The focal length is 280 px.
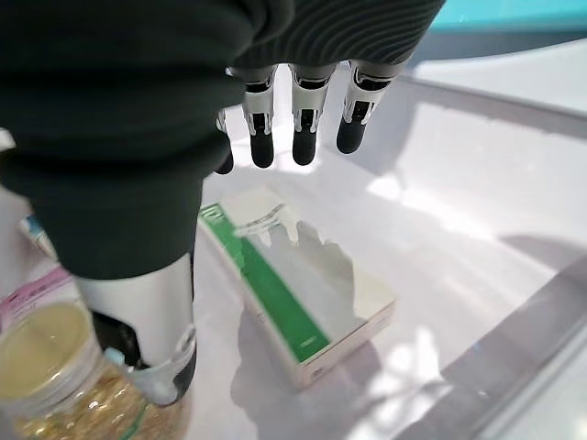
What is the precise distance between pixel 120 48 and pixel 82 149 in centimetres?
1.7

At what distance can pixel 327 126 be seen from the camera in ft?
1.23

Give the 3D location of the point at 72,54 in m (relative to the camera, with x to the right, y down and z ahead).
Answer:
(-0.030, -0.023, 0.039)

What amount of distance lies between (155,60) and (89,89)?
0.01 metres

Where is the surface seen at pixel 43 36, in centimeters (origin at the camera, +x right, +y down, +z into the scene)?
(-3.2, -2.5, 3.7)

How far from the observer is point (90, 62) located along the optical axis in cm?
4.0

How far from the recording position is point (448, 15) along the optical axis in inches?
7.52

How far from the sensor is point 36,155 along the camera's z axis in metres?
0.04

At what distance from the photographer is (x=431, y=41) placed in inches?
8.27

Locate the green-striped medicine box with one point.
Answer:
(304, 298)

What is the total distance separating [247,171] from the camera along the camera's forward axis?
1.163 feet

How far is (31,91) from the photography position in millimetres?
39

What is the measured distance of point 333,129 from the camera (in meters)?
0.37

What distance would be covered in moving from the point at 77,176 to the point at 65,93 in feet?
0.04
